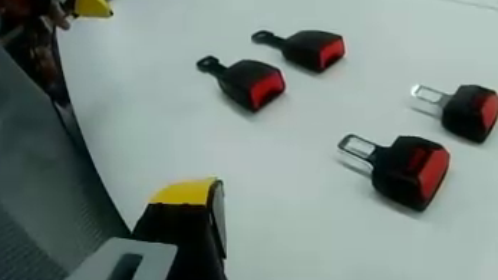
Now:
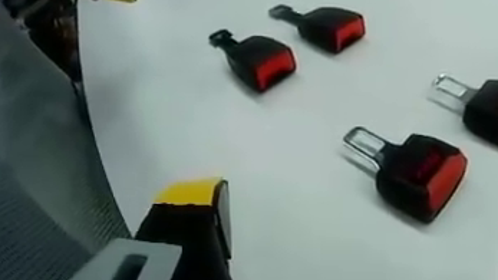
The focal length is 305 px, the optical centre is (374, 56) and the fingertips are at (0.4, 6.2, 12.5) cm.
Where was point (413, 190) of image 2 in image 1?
[406, 182]
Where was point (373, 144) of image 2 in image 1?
[365, 148]
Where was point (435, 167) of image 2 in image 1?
[423, 161]
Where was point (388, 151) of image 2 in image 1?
[379, 153]
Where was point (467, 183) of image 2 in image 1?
[451, 174]
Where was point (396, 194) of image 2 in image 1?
[390, 188]
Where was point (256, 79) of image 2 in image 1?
[250, 100]
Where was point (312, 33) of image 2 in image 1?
[295, 55]
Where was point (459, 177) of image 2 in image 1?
[445, 169]
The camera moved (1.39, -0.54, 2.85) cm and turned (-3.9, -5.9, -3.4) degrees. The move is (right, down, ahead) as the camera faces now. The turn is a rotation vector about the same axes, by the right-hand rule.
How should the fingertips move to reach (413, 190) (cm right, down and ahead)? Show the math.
Same point in image 1: (406, 182)
Lens distortion: large, but it has little effect on this depth
Without the rotation = (406, 182) rotated by (3.9, 5.9, 3.4) degrees = (430, 163)
Shift in y = 163 − 190 = -27 px
Pixels from centre = 163 − 56 = 107 px
Depth = (focal length × move down − pixels from centre × move ahead) ÷ shift = (305 × (-0.54) − 107 × 2.85) ÷ (-27) = (-164.7 − 304.95) ÷ (-27) = -469.65 ÷ (-27) = 17.4 cm
Right of the camera ≈ 2.4 cm
Down from the camera ≈ 8.3 cm
From the fingertips = (right, down, depth) − fingertips = (2.4, 8.3, 17.4) − (0.4, 6.2, 12.5) = (2.0, 2.1, 4.9) cm
Between the fingers? no
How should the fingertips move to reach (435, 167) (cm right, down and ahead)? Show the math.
Same point in image 1: (423, 161)
Lens distortion: small
Without the rotation = (423, 161) rotated by (3.9, 5.9, 3.4) degrees = (449, 144)
Shift in y = 144 − 167 = -23 px
Pixels from centre = 144 − 56 = 88 px
Depth = (focal length × move down − pixels from centre × move ahead) ÷ shift = (305 × (-0.54) − 88 × 2.85) ÷ (-23) = (-164.7 − 250.8) ÷ (-23) = -415.5 ÷ (-23) = 18.1 cm
Right of the camera ≈ 3.9 cm
Down from the camera ≈ 7.0 cm
From the fingertips = (right, down, depth) − fingertips = (3.9, 7.0, 18.1) − (0.4, 6.2, 12.5) = (3.5, 0.8, 5.6) cm
Between the fingers? no
